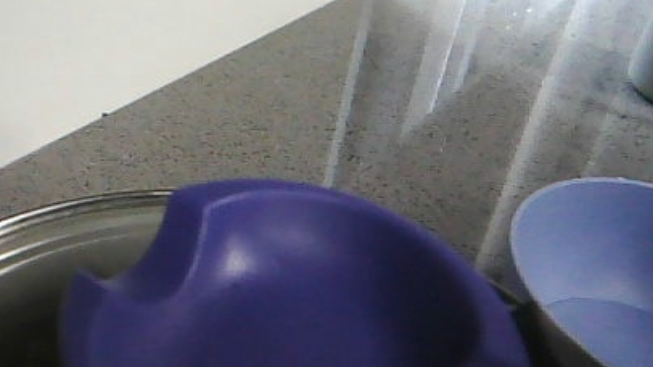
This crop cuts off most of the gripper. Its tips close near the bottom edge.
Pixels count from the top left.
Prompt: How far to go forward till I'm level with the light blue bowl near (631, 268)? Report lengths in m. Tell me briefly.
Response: About 0.250m.

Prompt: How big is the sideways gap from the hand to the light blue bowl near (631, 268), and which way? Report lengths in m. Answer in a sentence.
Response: It comes to 0.202m to the right.

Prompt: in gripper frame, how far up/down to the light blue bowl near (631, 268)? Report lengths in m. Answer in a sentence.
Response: Move the gripper 0.132m down.

